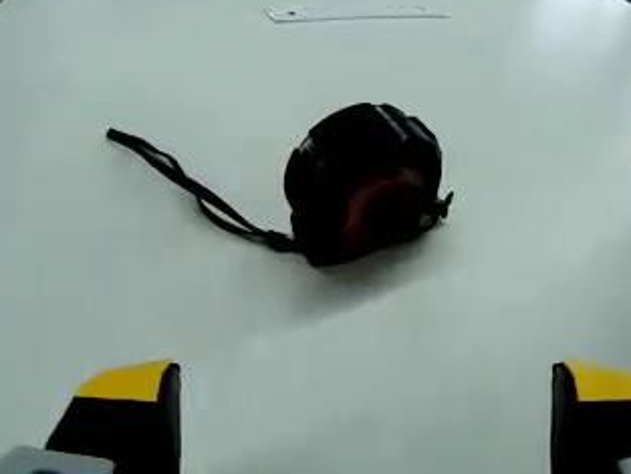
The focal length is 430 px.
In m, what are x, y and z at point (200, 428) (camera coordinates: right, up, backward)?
(-0.056, -0.089, -0.180)

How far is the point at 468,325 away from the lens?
227 mm

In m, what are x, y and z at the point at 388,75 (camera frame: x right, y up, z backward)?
(0.074, 0.170, -0.423)

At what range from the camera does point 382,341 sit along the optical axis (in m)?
0.22

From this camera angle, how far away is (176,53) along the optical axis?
1.376ft

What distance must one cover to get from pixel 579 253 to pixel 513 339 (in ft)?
0.34

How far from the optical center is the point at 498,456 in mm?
174

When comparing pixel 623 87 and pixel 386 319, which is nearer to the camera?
pixel 386 319

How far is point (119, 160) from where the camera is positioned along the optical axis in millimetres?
295

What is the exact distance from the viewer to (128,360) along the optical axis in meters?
0.20

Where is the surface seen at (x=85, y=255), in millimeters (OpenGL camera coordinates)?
(-143, -15, -236)

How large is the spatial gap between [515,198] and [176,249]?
0.25 m

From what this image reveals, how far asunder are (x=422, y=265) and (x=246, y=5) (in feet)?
1.56

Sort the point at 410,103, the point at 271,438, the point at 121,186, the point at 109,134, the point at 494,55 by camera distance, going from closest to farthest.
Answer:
the point at 271,438, the point at 121,186, the point at 109,134, the point at 410,103, the point at 494,55

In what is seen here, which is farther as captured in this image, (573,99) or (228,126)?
(573,99)

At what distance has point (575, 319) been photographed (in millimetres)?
228

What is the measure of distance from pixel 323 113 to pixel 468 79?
0.653ft

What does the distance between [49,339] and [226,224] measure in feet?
0.43

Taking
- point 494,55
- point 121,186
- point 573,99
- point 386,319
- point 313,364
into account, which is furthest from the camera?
point 494,55

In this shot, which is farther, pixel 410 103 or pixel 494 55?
pixel 494 55

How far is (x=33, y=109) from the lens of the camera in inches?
12.99

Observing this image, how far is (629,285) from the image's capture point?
24.7 cm

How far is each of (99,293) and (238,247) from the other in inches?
3.51
